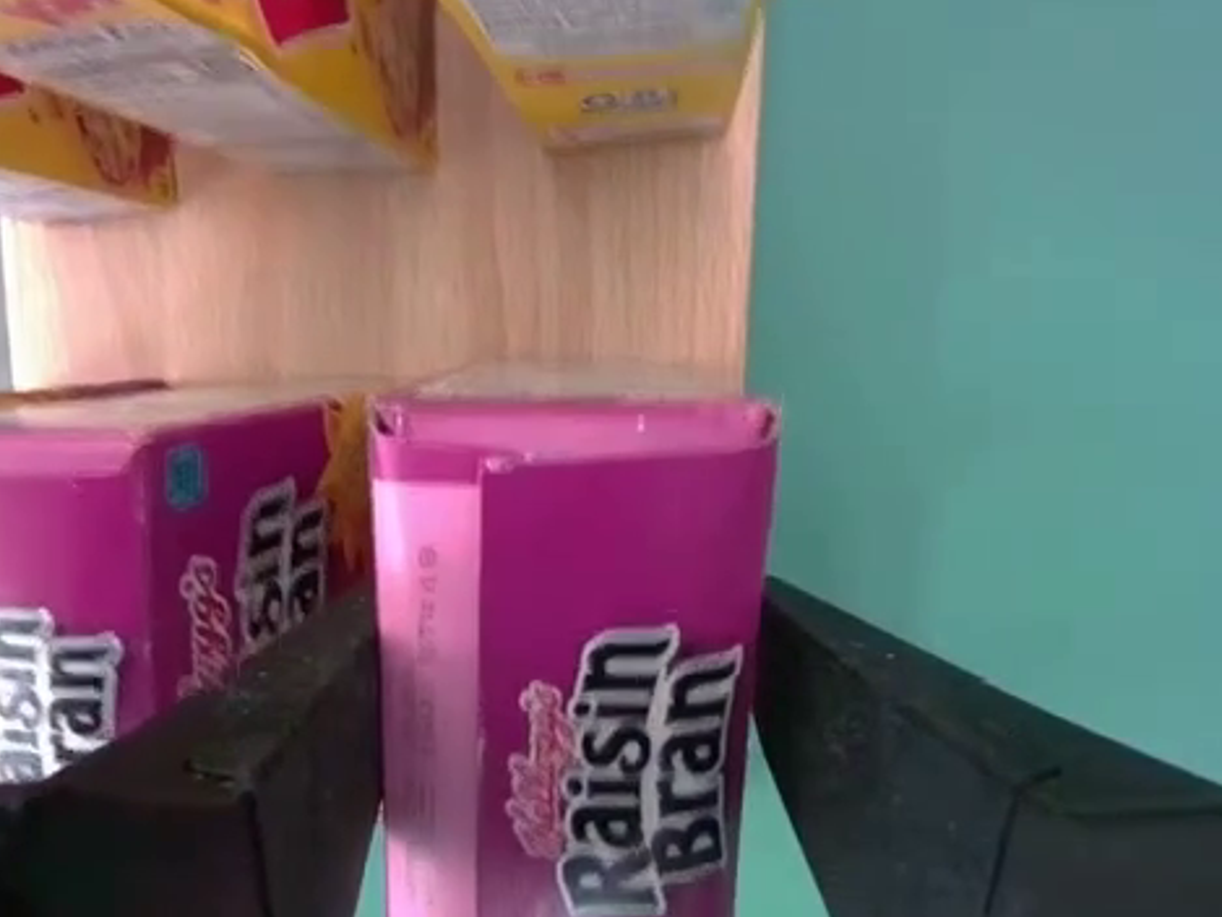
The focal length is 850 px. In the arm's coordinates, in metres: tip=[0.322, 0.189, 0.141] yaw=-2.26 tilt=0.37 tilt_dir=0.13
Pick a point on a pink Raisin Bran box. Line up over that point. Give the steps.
Pink Raisin Bran box: pixel (574, 511)
Going straight down, the gripper lands at: (575, 611)
Offset right in the picture ≈ 0.005 m
Offset up in the picture ≈ 0.017 m
Picture right, in the arm's axes = (cos(yaw), sin(yaw)) = (cos(-2.26), sin(-2.26)) = (-0.636, -0.772)
Picture up, in the arm's axes = (-sin(yaw), cos(yaw)) = (0.772, -0.636)
Move = offset right · picture right + offset up · picture up = 0.005 · (-0.636, -0.772) + 0.017 · (0.772, -0.636) = (0.010, -0.015) m
New position = tip + move = (0.322, 0.189) + (0.010, -0.015) = (0.332, 0.174) m
Distance to move = √(0.010² + (-0.015)²) = 0.018 m
Lined up to begin with (within 0.02 m)? 0.018 < 0.02, so yes
